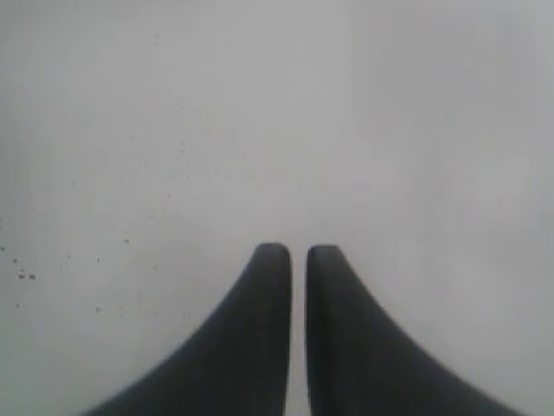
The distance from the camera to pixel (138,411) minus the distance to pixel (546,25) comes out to -631 mm.
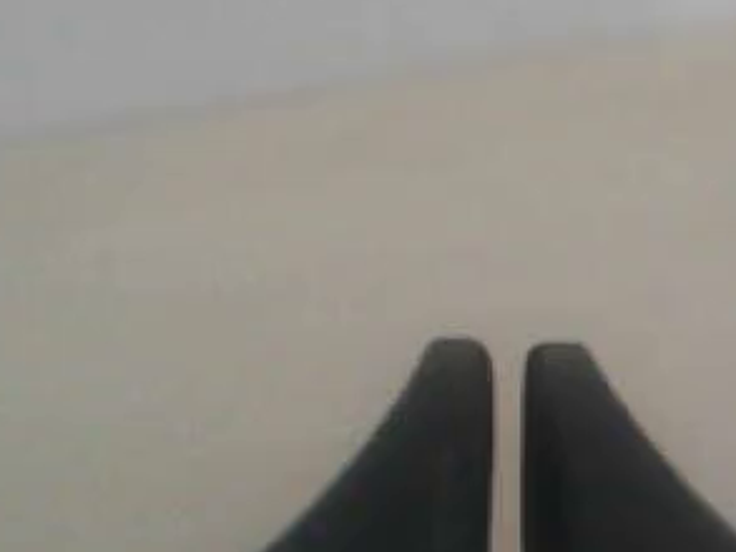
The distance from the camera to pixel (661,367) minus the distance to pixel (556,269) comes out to -71 mm.
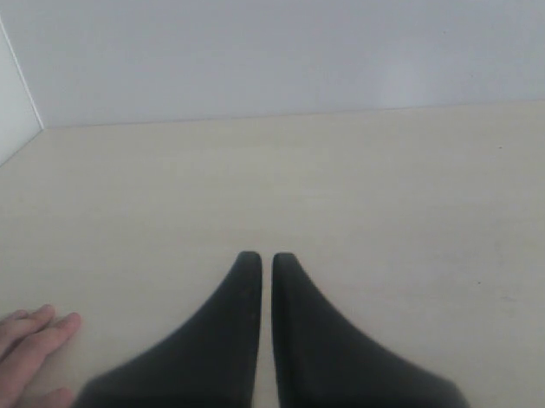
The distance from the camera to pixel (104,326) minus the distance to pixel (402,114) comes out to -286 mm.
